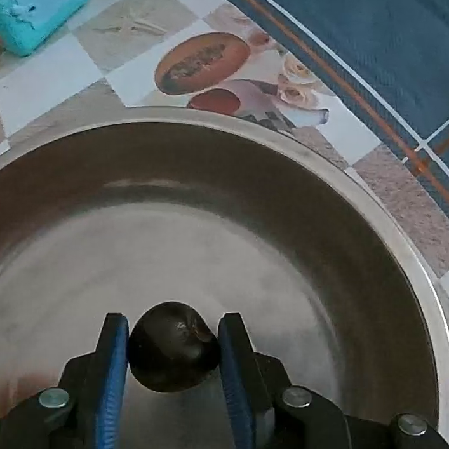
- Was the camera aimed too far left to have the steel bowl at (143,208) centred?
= no
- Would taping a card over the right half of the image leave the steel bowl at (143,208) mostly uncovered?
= yes
